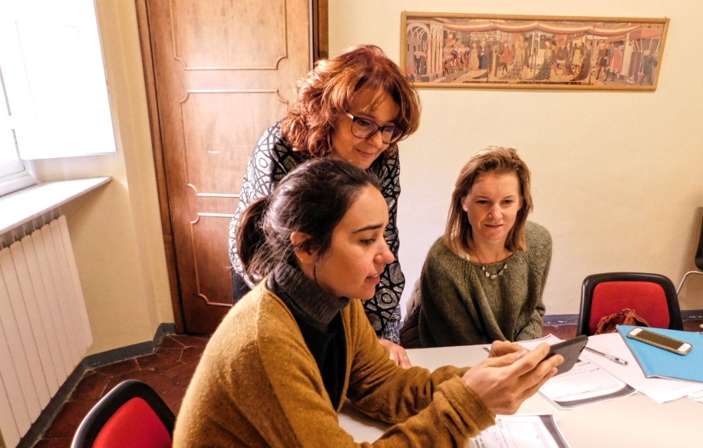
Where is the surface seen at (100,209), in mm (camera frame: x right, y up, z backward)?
(-1331, 79, -2352)

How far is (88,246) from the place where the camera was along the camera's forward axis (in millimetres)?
2384

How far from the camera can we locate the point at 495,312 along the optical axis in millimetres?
1542

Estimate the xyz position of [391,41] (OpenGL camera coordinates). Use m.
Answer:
(0.23, 1.03, -2.48)

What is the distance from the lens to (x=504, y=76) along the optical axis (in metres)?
2.56

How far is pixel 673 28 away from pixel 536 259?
1979 mm

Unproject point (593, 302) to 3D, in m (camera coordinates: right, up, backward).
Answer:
(0.91, -0.30, -1.64)

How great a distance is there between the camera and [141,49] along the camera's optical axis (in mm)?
2370

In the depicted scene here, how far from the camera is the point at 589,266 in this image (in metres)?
2.92

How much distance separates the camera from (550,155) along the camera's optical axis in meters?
2.70

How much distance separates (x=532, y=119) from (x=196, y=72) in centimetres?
195

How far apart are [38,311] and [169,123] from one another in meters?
1.15

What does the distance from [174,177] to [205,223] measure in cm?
32

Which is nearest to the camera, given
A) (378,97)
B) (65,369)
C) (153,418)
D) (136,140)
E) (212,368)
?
(212,368)

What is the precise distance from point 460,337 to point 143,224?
6.36ft

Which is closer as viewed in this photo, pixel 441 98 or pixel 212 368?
pixel 212 368

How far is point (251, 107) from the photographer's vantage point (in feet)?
7.98

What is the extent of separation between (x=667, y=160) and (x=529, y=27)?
124 centimetres

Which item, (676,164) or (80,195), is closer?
(80,195)

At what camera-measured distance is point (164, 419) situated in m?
0.99

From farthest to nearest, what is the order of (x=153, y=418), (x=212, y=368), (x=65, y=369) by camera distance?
(x=65, y=369) → (x=153, y=418) → (x=212, y=368)

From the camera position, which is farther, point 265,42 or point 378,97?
point 265,42

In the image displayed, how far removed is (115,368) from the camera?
8.14ft
